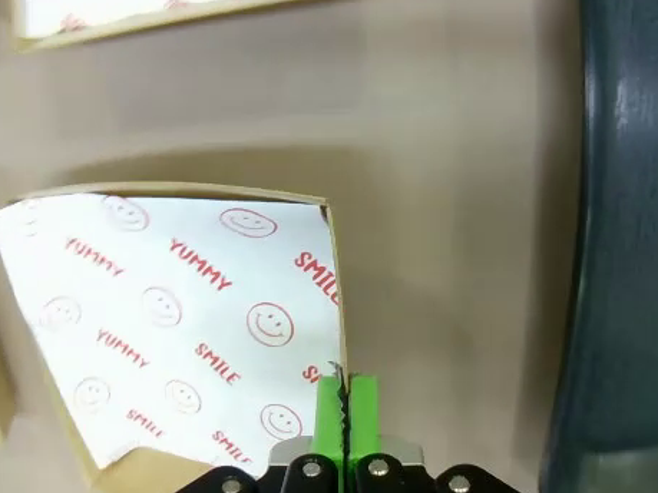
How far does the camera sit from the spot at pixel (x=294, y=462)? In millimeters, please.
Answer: 103 mm.
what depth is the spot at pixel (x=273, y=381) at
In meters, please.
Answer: 0.165 m.
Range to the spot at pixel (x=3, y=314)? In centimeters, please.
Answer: 23.1 cm.
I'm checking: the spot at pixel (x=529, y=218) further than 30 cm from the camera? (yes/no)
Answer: No.
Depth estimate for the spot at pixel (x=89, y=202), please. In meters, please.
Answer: 0.150 m.
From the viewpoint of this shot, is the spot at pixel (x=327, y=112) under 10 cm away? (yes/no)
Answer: No.
